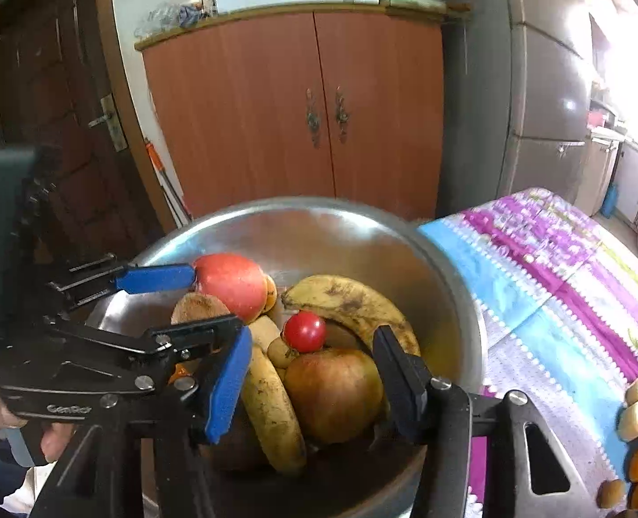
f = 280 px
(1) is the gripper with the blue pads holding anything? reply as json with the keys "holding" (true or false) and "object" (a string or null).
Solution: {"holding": false, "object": null}
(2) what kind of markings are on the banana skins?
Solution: they have dark brown spots and speckles.
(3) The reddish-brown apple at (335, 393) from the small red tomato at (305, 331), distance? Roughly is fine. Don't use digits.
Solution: Five centimetres.
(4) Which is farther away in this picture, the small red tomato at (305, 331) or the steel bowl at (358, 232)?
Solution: The steel bowl.
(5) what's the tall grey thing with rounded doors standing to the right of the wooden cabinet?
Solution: it looks like a fridge.
